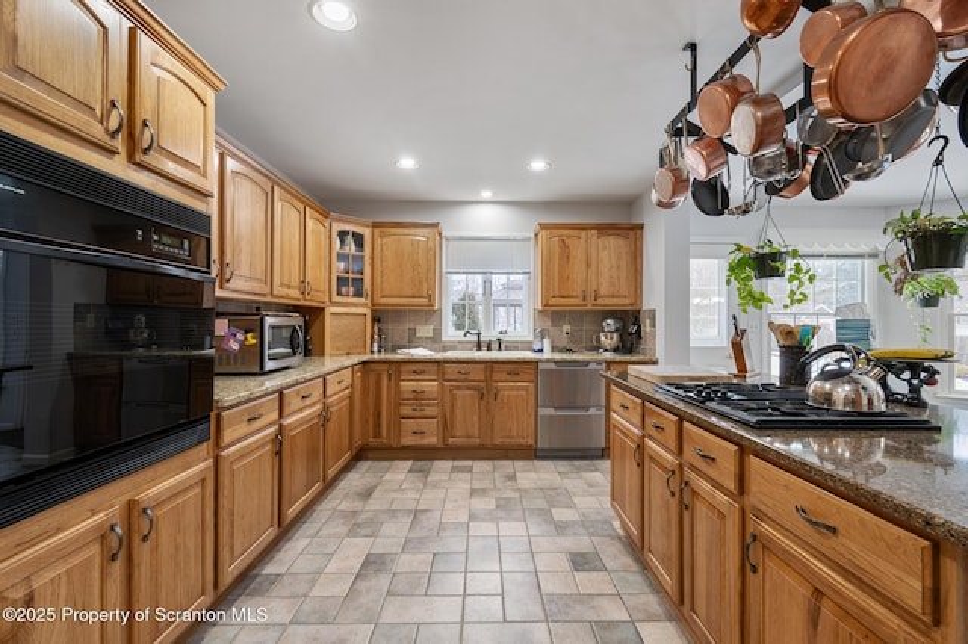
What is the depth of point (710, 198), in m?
2.21
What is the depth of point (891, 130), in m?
1.37
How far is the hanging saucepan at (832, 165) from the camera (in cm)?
163.6
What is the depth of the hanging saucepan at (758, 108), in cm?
142.8
